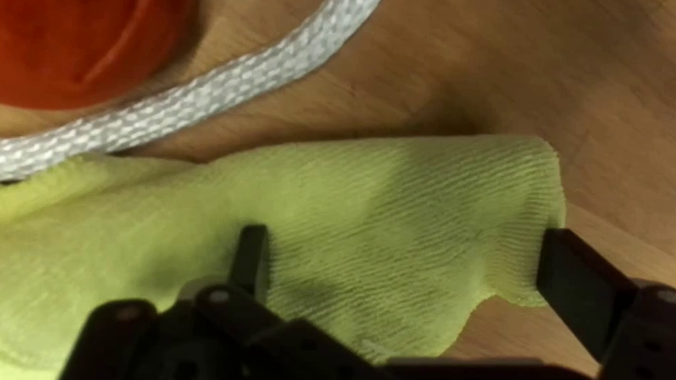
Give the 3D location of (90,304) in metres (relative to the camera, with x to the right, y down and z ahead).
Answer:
(-0.063, 0.029, 0.128)

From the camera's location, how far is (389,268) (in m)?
0.15

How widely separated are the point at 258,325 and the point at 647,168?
15.0 centimetres

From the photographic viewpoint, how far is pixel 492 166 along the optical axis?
0.492 ft

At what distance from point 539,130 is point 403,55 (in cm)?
5.3

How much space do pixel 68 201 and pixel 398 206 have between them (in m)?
0.09

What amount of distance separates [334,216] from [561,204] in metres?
0.07

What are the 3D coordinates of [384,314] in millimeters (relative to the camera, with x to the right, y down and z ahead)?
(14, 37, 154)

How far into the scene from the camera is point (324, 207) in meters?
0.15

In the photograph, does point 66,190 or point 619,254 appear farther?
point 619,254

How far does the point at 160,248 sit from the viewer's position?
138 millimetres

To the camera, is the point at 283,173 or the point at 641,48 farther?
the point at 641,48

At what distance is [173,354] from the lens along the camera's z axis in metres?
0.11

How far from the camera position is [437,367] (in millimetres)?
97

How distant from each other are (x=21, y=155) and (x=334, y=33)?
0.323ft

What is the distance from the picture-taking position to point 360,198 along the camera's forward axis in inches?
5.86

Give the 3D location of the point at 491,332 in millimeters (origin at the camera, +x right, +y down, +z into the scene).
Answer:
(56, 53, 194)

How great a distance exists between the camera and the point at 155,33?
0.12 m

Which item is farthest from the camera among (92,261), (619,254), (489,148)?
(619,254)

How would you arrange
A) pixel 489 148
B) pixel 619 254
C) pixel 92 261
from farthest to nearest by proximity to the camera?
pixel 619 254, pixel 489 148, pixel 92 261

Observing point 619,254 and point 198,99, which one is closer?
point 198,99

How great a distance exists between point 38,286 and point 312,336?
7.5 cm

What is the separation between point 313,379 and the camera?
0.08 metres
